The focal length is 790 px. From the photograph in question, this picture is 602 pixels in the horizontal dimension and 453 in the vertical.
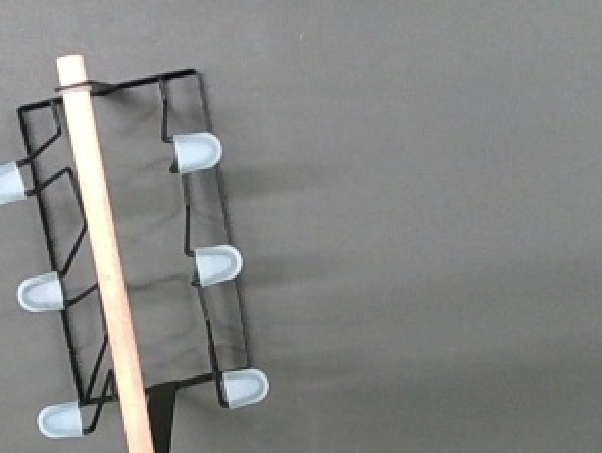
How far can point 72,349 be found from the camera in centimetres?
57.7

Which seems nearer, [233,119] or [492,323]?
[233,119]

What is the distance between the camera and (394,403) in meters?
0.617

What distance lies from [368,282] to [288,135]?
12.4cm

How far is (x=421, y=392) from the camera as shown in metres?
0.618

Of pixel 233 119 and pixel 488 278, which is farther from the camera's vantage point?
pixel 488 278

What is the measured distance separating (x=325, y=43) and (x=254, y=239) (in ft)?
0.488

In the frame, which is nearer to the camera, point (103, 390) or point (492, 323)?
point (103, 390)

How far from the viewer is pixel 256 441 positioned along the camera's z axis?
23.86 inches

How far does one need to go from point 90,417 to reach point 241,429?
0.382ft

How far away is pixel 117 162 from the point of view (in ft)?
1.862

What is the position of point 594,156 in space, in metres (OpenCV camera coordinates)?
(0.210, -0.050, 0.614)

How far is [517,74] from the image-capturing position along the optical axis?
0.599 m

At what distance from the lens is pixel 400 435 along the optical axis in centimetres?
62.0

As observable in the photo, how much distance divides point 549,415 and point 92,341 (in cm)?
35.5

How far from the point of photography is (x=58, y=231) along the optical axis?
56.7 centimetres

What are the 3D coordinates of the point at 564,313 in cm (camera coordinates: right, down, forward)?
(19.4, 6.6, 62.5)

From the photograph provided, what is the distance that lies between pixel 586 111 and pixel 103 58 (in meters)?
0.349

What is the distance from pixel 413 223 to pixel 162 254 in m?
0.186

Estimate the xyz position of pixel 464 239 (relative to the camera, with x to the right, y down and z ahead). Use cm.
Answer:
(11.8, 1.1, 60.9)

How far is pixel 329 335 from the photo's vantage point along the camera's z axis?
604mm
